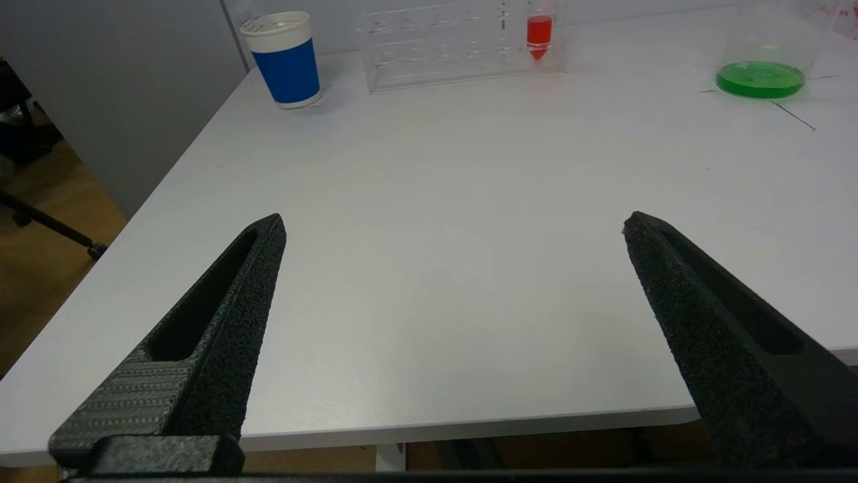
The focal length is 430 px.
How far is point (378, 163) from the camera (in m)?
0.409
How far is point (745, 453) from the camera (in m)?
0.073
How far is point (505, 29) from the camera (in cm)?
58.7
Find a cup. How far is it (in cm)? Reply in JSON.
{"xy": [278, 34], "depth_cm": 47.5}
